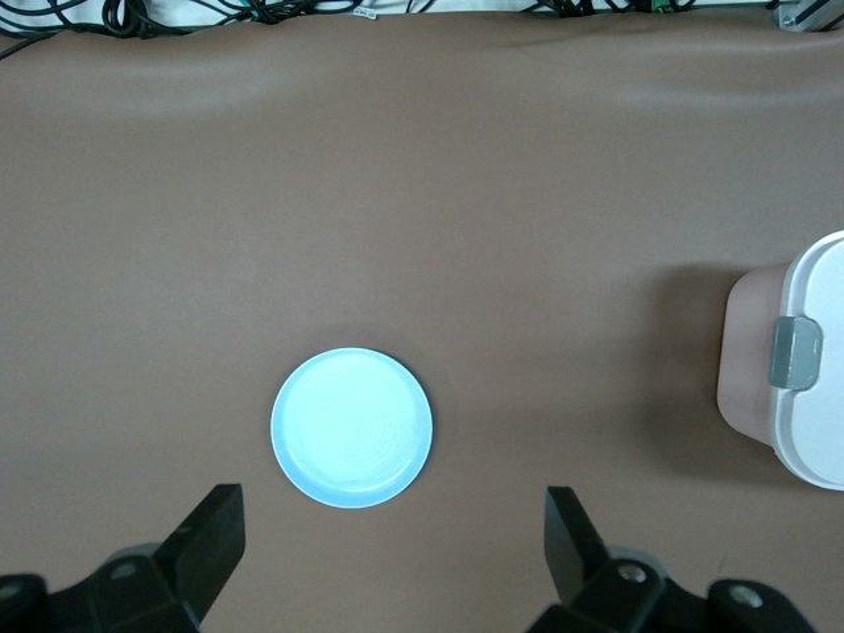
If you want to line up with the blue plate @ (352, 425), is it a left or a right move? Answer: left
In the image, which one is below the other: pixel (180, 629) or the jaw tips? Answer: pixel (180, 629)
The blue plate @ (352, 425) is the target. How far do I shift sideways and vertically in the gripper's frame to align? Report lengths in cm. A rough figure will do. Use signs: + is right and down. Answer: (-8, 10)
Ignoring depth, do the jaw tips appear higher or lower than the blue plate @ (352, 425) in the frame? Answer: lower
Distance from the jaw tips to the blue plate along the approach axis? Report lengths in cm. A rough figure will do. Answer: 43
